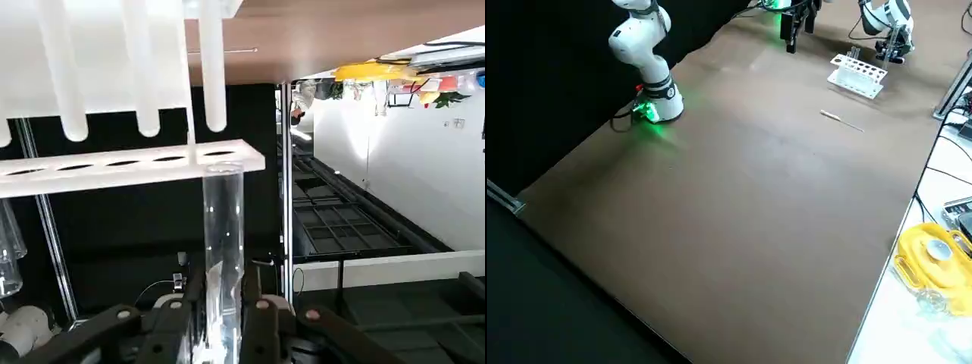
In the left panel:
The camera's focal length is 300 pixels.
Of the point at 71,83 and the point at 13,201, the lower depth value goes to the point at 71,83.
Checking the point at 407,59 against the point at 421,19, the one with less depth is the point at 421,19.
The point at 13,311 has a depth from the camera of 83cm.
The point at 171,200 appears at a camera distance of 141cm.
From the lens, the point at 233,334 is about 14cm away.
The distance from the point at 171,200 to the point at 407,59 is 110cm.
